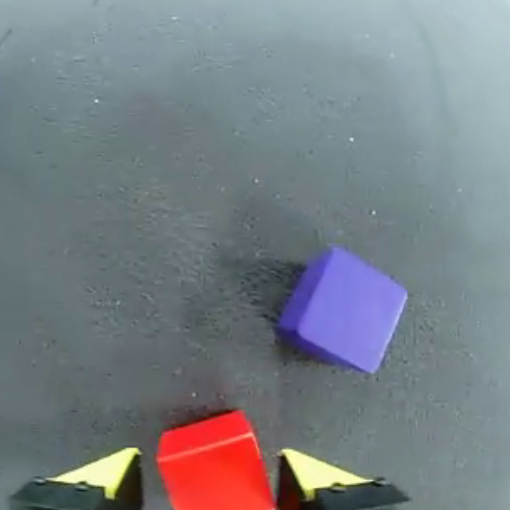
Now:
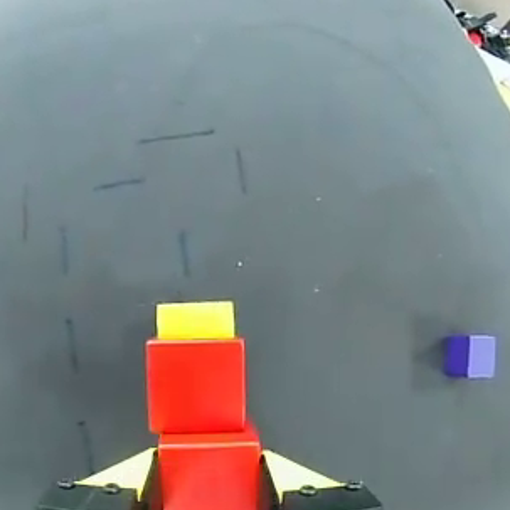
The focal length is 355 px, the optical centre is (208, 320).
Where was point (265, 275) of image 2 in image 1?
[50, 73]
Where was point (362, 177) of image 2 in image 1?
[261, 18]
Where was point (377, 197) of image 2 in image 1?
[271, 39]
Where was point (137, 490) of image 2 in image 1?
on the gripper
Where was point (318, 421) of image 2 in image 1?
[2, 282]
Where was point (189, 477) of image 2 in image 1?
moved
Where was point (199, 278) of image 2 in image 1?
out of view
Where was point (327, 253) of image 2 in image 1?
[144, 66]
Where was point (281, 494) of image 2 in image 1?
on the gripper
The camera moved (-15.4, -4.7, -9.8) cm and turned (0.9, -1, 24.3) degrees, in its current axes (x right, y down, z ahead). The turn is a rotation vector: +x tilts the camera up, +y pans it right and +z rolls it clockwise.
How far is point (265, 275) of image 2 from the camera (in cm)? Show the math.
In image 1: (50, 73)
Lens distortion: too large to triangulate
Depth ≈ 23.1 cm
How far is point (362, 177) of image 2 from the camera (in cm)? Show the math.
In image 1: (261, 18)
Lens distortion: too large to triangulate
Depth ≈ 23.6 cm
